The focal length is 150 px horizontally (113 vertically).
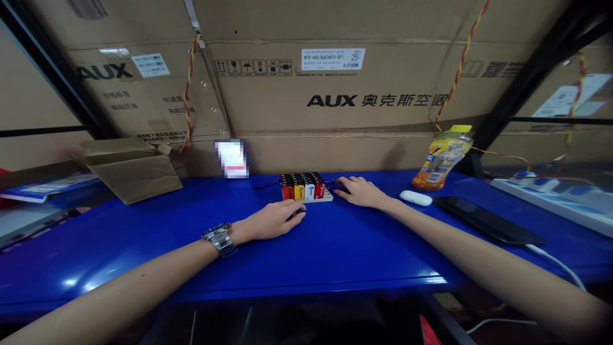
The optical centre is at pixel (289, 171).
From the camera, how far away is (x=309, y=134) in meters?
0.46

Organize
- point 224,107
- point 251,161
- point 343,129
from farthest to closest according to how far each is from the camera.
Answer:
1. point 251,161
2. point 343,129
3. point 224,107

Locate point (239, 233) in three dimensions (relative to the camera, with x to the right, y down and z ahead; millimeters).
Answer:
(-80, 131, 236)

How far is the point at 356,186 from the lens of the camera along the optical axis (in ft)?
1.12

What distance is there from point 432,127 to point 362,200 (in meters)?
0.42

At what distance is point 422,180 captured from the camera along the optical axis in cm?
40.5

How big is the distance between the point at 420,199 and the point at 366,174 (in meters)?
0.20

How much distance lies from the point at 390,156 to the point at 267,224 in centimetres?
50.7

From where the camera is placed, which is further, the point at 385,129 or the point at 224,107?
the point at 385,129

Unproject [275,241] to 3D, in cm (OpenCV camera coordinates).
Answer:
(-2.4, 15.6, 24.9)

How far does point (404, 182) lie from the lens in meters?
0.46

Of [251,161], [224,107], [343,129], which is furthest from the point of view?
[251,161]

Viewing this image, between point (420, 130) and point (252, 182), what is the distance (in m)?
0.59

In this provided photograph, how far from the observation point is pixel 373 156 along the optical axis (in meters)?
0.52

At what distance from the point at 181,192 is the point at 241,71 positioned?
1.509ft

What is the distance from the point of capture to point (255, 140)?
47.4cm

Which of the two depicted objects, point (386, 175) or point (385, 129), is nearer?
point (385, 129)

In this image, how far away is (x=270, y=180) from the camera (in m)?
0.51

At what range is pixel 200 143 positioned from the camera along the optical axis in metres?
0.45

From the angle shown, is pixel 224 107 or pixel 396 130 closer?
pixel 224 107

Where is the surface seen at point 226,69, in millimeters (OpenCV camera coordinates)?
(-154, -326, 358)

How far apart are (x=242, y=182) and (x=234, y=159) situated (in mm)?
110

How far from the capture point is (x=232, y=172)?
1.701 feet
